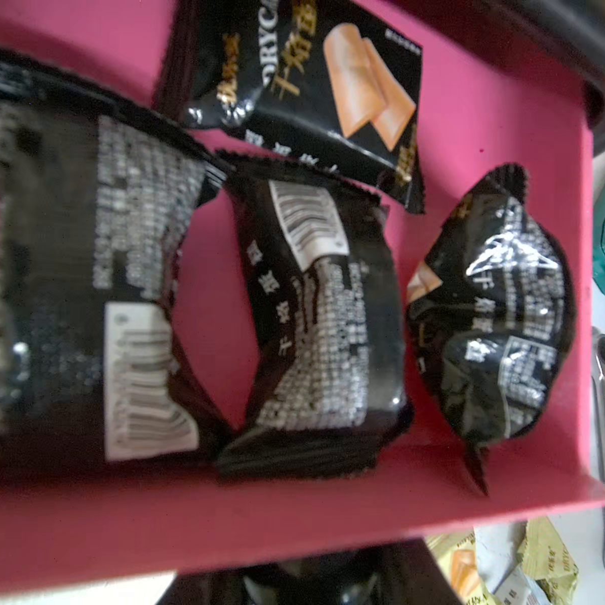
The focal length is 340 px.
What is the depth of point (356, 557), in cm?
6.3
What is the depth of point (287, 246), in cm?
7.8
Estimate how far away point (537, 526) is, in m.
0.288
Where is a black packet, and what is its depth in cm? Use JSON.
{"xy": [269, 66], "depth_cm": 8.2}
